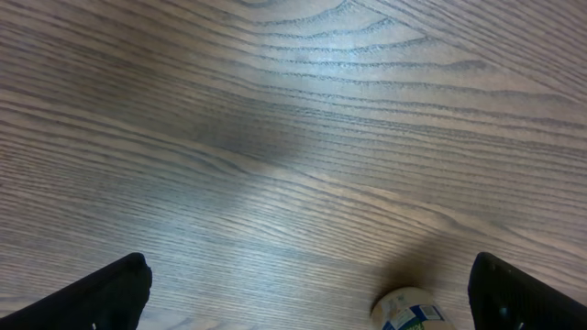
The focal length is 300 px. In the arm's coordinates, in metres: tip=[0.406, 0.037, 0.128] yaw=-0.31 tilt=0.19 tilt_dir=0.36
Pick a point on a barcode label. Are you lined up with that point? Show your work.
Barcode label: pixel (428, 311)
Where the gripper would land: (266, 151)
Offset right in the image ~ 0.135 m
Offset up in the image ~ -0.140 m
Image right, in the arm's axes = (cos(yaw), sin(yaw)) = (cos(-0.31), sin(-0.31)) = (0.952, -0.305)
Image up, in the arm's axes = (-sin(yaw), cos(yaw)) = (0.305, 0.952)
Move = offset right * image right + offset up * image up = 0.135 * (0.952, -0.305) + (-0.140) * (0.305, 0.952) = (0.086, -0.174) m
Goal = tip + move = (0.406, 0.037) + (0.086, -0.174) = (0.492, -0.137) m
Distance to move = sqrt(0.086**2 + (-0.174)**2) = 0.194 m
Lined up (within 0.02 m)? 0.194 >= 0.02, so no
